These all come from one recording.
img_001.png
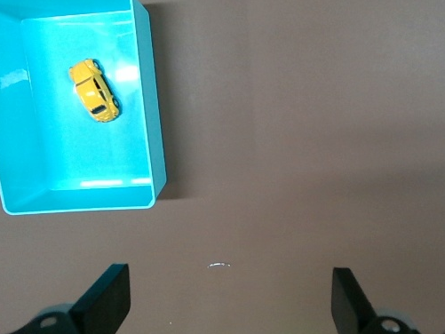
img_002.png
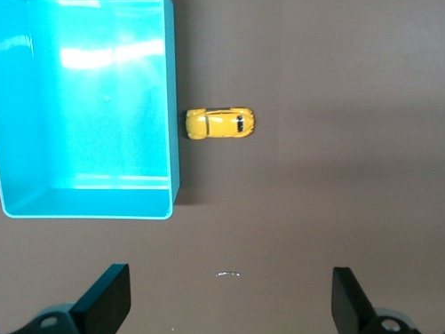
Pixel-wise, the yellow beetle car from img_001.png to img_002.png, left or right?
right
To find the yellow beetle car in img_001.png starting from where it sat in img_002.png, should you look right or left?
left
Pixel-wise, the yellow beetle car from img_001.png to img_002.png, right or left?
right
